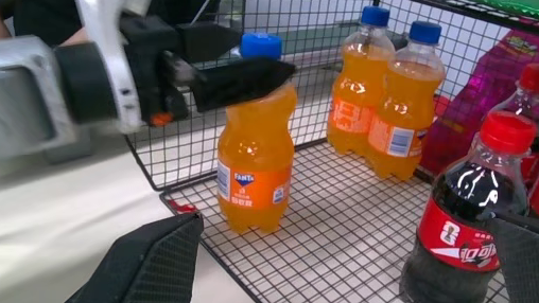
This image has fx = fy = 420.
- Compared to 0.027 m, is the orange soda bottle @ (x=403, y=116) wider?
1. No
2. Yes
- 2. Yes
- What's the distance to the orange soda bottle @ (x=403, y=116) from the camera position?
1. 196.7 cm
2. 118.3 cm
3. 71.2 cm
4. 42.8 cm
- 4. 42.8 cm
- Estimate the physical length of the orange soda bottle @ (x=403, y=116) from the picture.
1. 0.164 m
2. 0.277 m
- 1. 0.164 m
